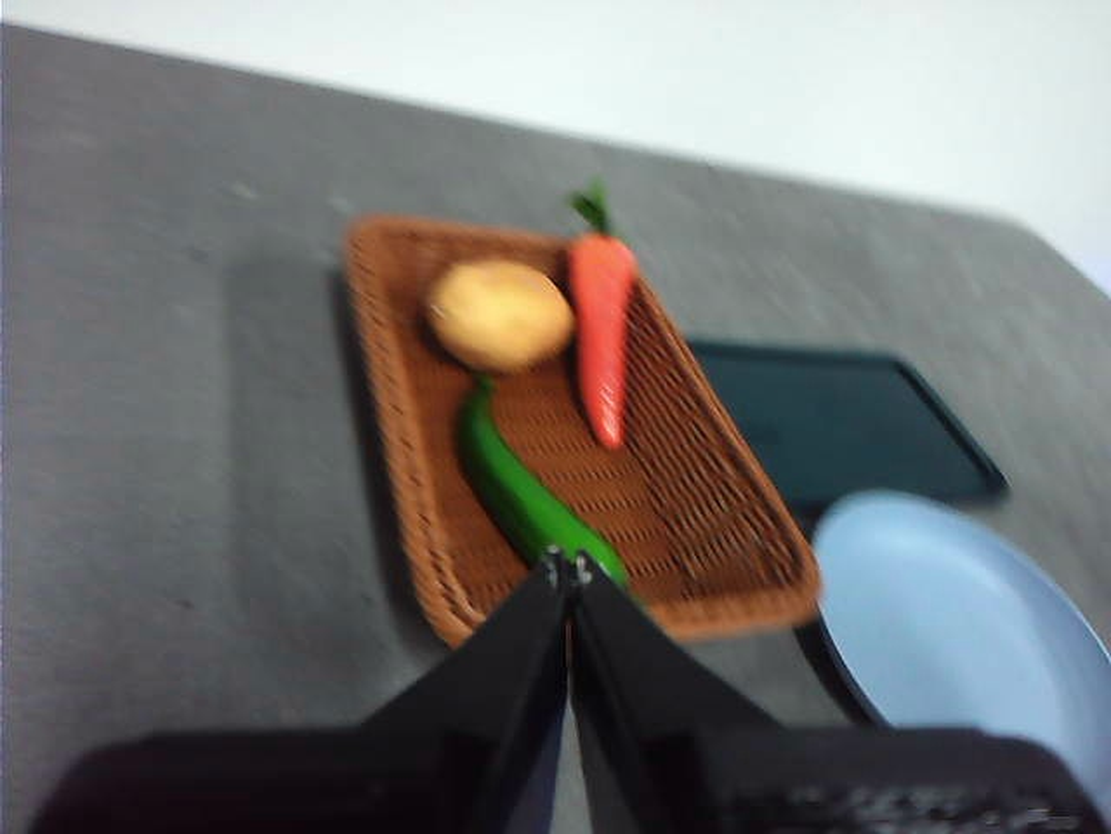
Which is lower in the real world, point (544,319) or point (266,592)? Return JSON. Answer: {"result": "point (266,592)"}
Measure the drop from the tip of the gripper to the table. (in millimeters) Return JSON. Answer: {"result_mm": 211}
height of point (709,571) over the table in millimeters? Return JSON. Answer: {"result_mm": 22}
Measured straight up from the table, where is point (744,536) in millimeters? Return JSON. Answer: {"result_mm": 44}
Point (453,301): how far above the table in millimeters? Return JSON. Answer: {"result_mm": 58}
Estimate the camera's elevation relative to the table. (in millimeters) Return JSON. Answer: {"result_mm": 310}
